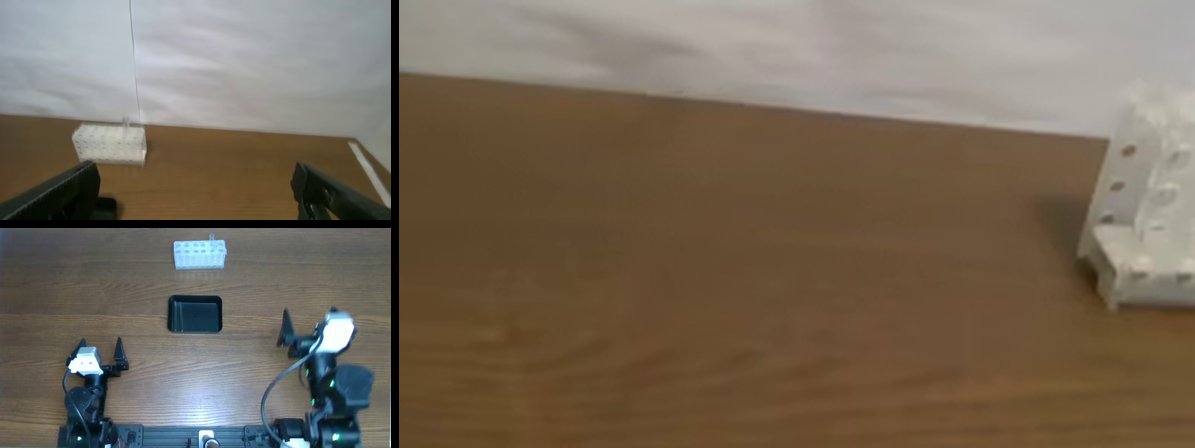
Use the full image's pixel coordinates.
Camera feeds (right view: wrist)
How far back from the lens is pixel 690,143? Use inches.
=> Roughly 22.8 inches.
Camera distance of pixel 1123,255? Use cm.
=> Roughly 47.6 centimetres.
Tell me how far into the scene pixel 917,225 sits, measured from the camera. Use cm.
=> Roughly 52.9 centimetres.
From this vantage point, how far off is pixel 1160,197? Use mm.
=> Roughly 462 millimetres.
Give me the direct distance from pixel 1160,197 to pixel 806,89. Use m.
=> Roughly 0.248 metres.
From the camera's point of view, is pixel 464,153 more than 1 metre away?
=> No.
